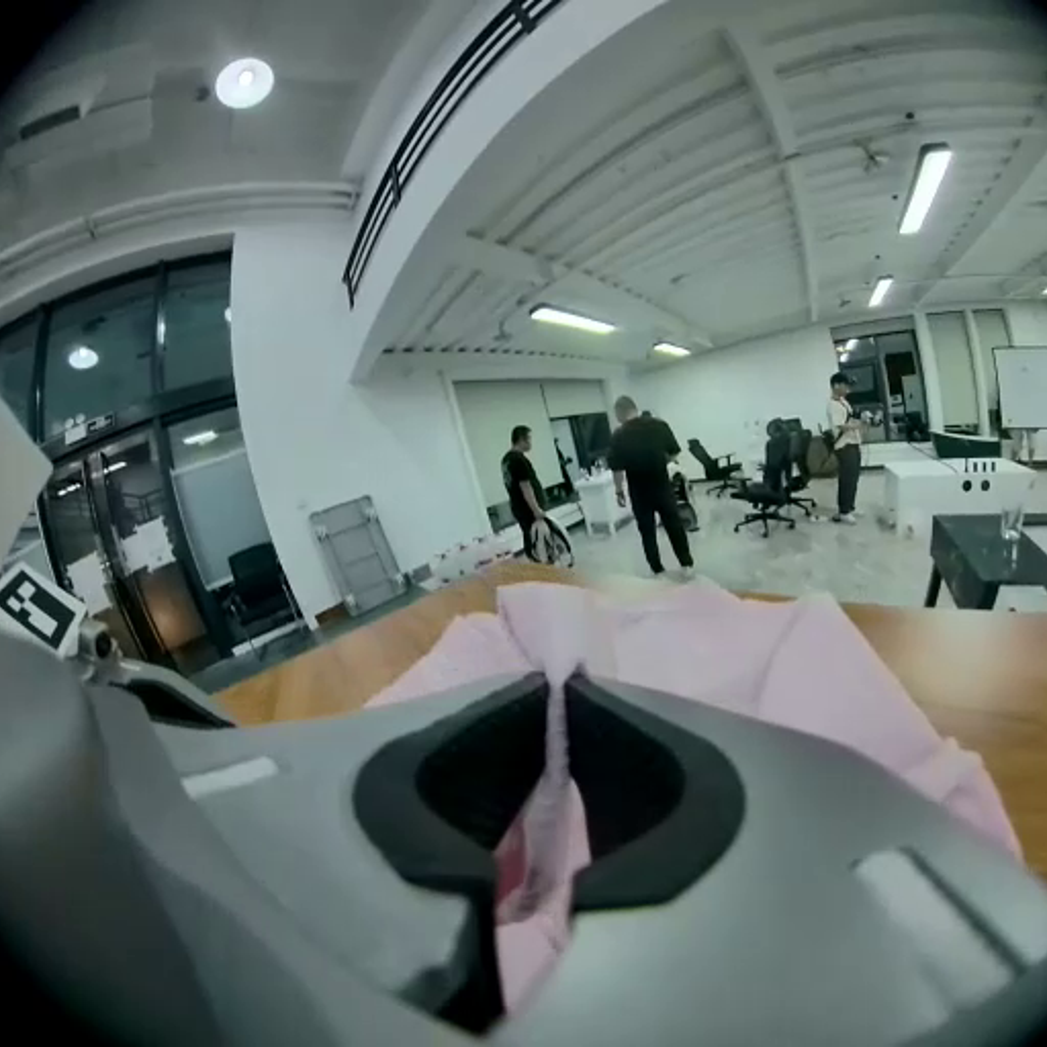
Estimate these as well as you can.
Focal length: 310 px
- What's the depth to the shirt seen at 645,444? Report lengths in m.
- 2.357 m
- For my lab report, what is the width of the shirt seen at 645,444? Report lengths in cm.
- 54.2 cm
